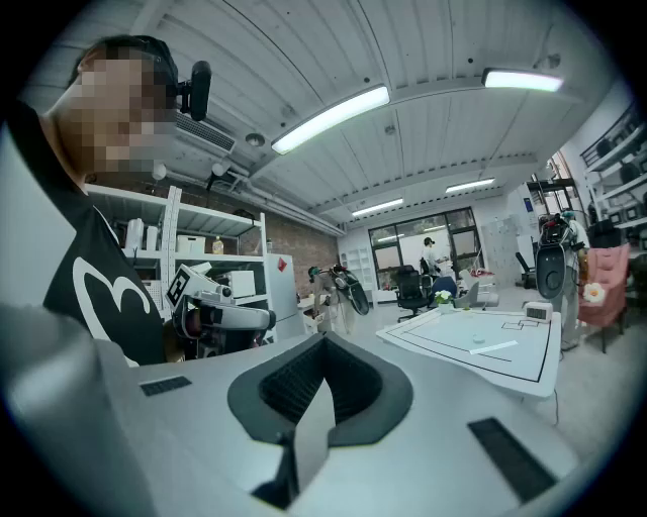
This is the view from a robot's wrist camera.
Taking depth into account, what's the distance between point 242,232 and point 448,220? about 5.51 m
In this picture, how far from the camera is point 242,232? about 1.91 m
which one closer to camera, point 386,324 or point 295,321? point 295,321
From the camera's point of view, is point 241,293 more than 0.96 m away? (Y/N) Y
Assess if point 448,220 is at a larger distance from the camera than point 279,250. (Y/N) Y
